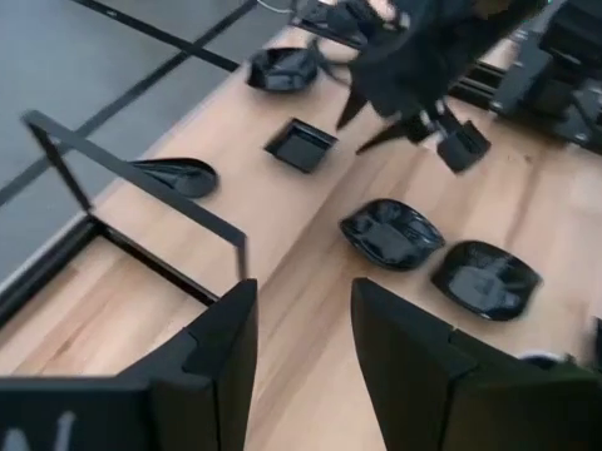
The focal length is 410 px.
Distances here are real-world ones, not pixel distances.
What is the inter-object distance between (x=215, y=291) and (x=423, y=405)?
0.314 m

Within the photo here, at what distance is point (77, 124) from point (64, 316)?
1536 mm

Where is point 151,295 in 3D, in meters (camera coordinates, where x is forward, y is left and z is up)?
(0.407, 0.155, -0.072)

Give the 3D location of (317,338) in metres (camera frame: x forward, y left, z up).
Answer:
(0.396, -0.016, -0.110)

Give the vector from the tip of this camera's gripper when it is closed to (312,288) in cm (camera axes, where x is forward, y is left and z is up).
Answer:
(31.4, -1.0, -4.6)

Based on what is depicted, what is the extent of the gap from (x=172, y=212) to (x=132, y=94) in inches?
63.42

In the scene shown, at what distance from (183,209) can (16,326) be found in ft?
0.871

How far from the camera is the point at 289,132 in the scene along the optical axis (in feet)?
1.517

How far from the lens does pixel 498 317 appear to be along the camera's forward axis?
1.298 ft

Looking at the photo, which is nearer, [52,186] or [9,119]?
[52,186]

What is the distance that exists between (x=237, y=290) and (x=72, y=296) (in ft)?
1.245

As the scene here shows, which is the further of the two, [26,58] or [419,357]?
[26,58]

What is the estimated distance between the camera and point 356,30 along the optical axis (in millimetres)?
354

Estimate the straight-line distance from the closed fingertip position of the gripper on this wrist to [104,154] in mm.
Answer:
226

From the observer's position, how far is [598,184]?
0.528 meters

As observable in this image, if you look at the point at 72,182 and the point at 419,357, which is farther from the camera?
the point at 72,182

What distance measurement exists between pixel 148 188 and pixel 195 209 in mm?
37

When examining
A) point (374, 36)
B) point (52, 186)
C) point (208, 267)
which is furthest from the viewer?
point (52, 186)

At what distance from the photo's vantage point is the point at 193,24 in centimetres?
210.0

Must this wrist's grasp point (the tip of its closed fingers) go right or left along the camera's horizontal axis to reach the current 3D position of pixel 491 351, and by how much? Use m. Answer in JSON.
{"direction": "right", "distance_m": 0.029}

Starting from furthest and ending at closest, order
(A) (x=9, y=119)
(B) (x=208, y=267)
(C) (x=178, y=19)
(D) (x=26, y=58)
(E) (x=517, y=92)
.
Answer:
(C) (x=178, y=19)
(D) (x=26, y=58)
(A) (x=9, y=119)
(E) (x=517, y=92)
(B) (x=208, y=267)

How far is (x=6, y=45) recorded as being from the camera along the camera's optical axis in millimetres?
1903

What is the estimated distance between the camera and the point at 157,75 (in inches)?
72.92

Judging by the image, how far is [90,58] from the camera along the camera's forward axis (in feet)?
6.200

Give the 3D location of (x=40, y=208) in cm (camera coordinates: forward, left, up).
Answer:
(140.6, 95.0, 6.2)

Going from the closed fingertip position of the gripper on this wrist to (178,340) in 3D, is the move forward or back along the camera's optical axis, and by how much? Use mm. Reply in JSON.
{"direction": "back", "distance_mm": 41}

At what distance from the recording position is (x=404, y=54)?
0.300 metres
